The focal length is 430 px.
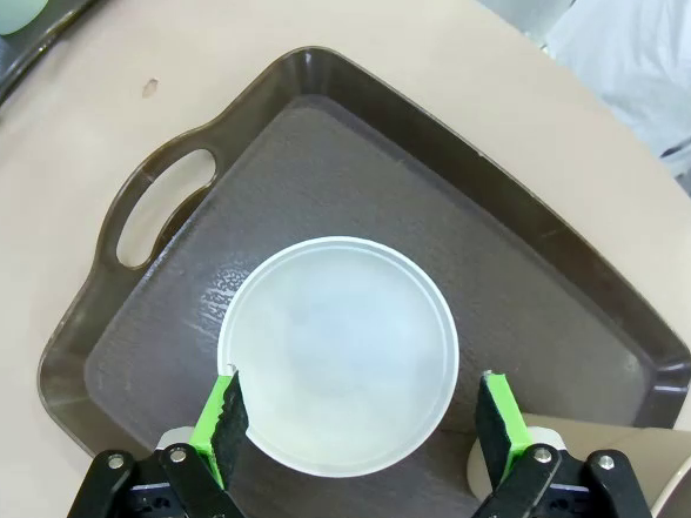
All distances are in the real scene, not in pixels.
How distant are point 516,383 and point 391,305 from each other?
0.111 meters

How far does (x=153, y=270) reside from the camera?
24.1cm

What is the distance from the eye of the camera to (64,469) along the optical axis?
8.38 inches

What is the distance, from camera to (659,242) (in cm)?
29.3

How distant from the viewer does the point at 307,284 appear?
0.214 metres

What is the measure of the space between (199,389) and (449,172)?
0.205 m

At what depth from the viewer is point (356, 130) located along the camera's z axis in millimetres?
270

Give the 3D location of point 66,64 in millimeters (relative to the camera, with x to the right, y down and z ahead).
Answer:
(-218, -152, 258)

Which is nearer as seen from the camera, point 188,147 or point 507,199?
point 188,147

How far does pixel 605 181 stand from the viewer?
29.4 centimetres

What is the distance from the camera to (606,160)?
29.8 centimetres

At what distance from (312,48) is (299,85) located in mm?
27

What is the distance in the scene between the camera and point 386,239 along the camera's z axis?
26.0 centimetres

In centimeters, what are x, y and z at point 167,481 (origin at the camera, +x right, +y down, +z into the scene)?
(-4.2, 5.2, 8.4)

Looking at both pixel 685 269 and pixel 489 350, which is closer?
pixel 489 350

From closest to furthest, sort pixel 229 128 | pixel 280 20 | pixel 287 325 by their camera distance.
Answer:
pixel 287 325 → pixel 229 128 → pixel 280 20

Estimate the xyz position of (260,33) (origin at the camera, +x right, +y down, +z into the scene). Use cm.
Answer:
(-6.3, -16.5, 27.9)

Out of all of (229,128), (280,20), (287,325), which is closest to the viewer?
(287,325)

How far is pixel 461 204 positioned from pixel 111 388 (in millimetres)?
250

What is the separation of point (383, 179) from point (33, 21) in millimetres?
336

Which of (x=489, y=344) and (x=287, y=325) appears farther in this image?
(x=489, y=344)

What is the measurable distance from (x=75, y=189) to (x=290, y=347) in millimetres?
181

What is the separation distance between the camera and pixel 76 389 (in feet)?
0.709
